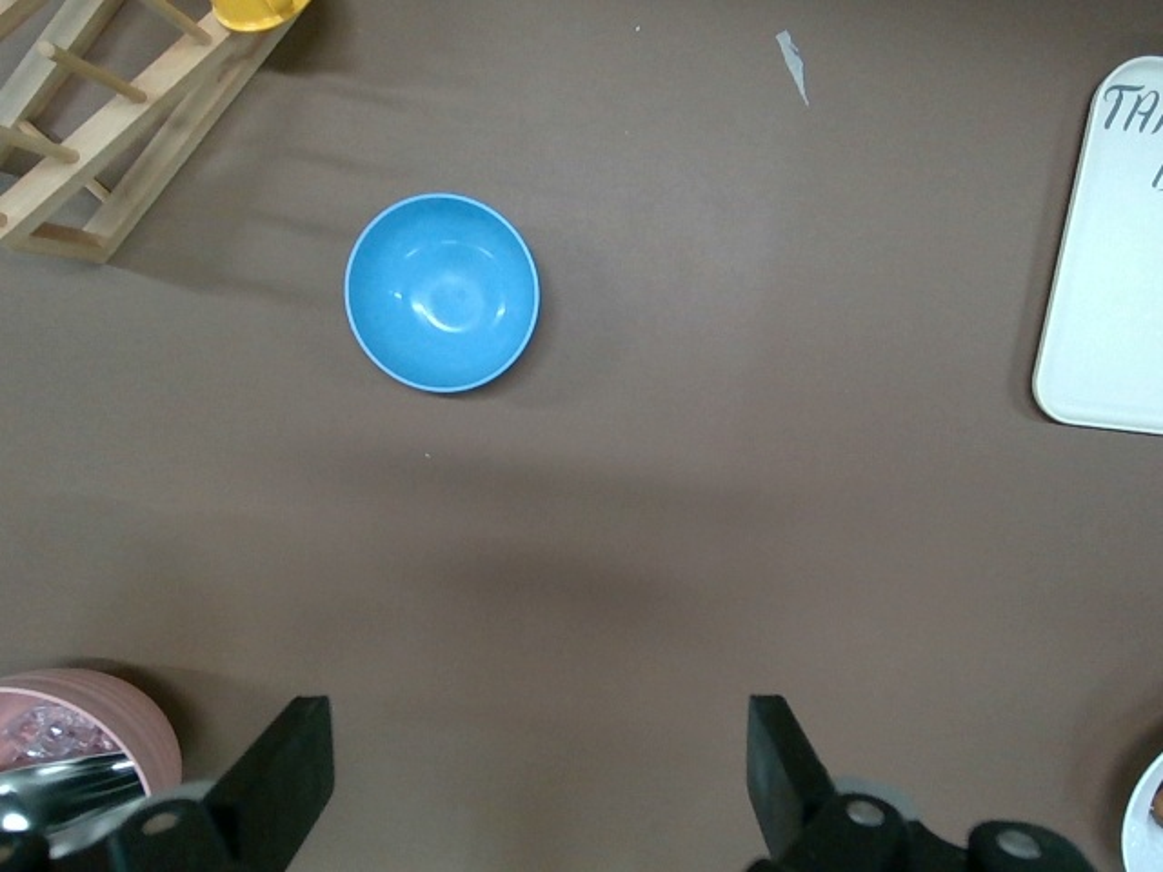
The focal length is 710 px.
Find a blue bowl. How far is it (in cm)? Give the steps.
Location: (442, 293)
Opposite edges: (442, 193), (442, 393)
Size in the image = 393 - 193 = 200 px
Actual size ≈ 13.7 cm
Depth = focal length * actual size / size in the image = 710 * 13.7 / 200 = 48.6 cm
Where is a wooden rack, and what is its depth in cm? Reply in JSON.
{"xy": [109, 129], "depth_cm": 45.1}
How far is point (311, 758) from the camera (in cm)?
14.0
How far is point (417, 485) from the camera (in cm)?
55.8
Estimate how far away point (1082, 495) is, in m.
0.56
